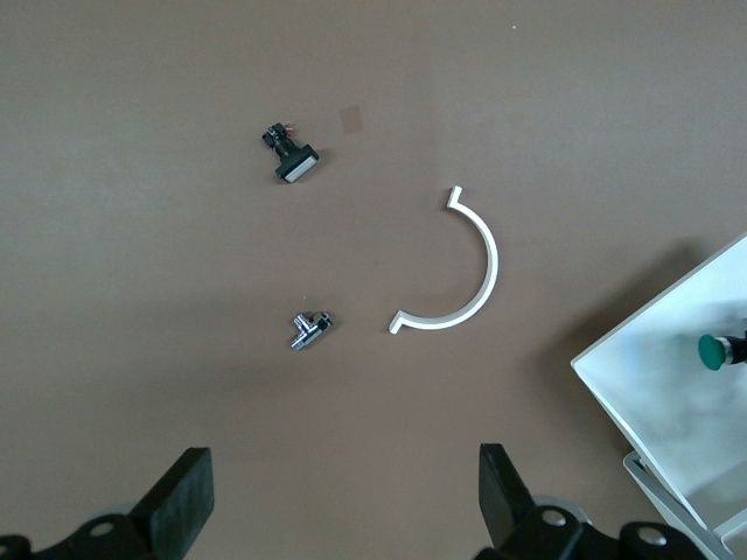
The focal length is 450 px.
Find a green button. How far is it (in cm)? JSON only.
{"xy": [712, 350], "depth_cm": 49.4}
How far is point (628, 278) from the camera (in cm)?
56.8
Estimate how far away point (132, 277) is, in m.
0.57
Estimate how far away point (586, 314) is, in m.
0.58
